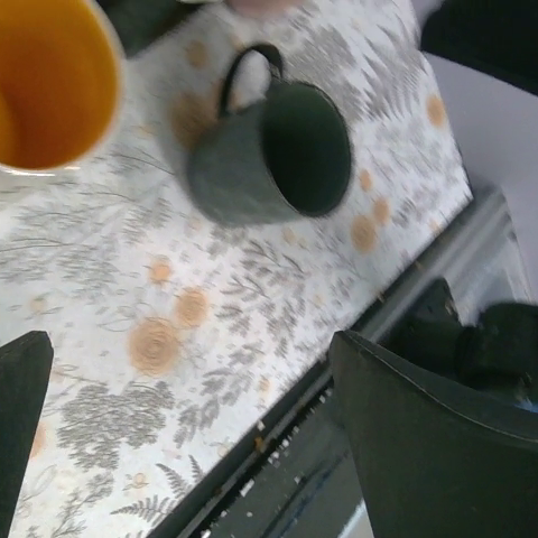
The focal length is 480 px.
Question: If this image were a map with north pointing down, which of the handle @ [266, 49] or the mug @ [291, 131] would lie further north?
Answer: the mug

Question: If you crop this photo from the bottom edge upward, is the mug the last of the two to be cut away, compared with the handle?
Answer: no

